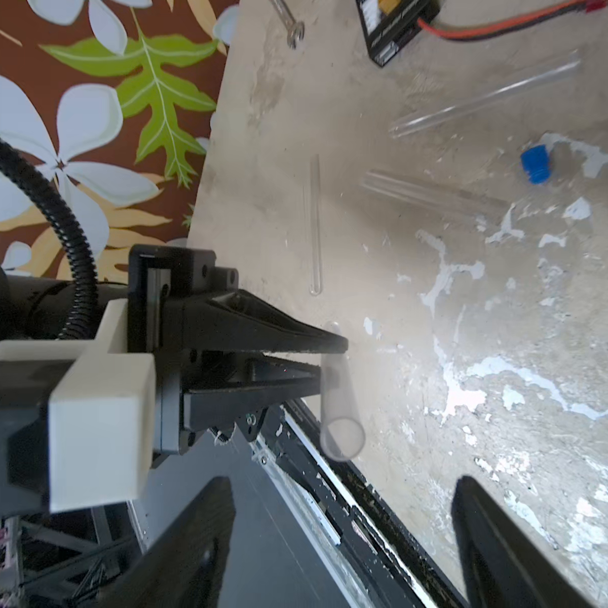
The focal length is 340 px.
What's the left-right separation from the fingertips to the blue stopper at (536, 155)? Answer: Should be 13.0 centimetres right.
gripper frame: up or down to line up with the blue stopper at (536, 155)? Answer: In the gripper frame, pointing straight at the blue stopper at (536, 155) requires the gripper to move up.
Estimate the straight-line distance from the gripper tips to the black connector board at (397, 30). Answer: 34.9 centimetres in a straight line.
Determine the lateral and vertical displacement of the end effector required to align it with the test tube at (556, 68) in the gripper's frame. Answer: 14.6 centimetres right and 11.8 centimetres up to line up with the test tube at (556, 68).
